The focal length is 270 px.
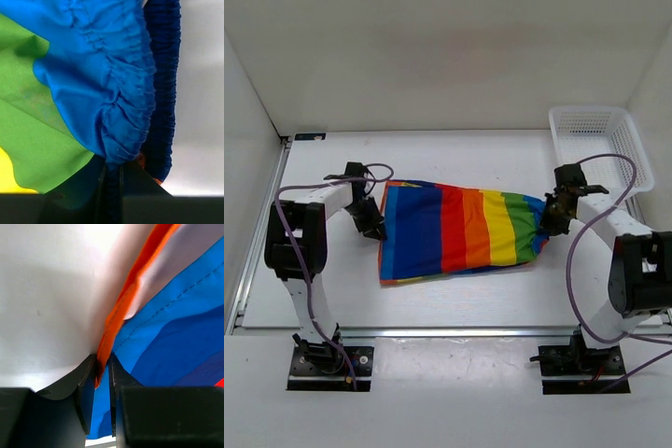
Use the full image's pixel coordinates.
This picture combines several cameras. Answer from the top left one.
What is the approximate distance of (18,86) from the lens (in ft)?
0.55

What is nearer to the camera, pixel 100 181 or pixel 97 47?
pixel 100 181

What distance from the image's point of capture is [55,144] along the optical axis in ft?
0.57

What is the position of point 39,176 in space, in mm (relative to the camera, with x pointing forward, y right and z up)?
(189, -51, -45)

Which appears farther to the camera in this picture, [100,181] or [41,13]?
[41,13]

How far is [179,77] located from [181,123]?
1.37 inches

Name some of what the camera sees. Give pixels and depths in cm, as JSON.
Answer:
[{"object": "gathered blue elastic waistband", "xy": [125, 95], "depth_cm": 11.9}]

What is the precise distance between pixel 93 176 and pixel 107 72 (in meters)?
0.05

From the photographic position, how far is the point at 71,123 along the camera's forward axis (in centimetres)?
13.8

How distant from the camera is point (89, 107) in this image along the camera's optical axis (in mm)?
131

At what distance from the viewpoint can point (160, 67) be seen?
0.14 metres

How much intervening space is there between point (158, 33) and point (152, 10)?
0.037 ft

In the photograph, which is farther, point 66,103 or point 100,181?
point 66,103

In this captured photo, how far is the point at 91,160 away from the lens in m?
0.11

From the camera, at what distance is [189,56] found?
0.530 ft

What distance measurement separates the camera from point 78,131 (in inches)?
5.32

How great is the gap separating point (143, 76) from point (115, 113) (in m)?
0.02

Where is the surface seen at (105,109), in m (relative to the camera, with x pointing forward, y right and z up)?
(0.124, -0.003, 0.001)
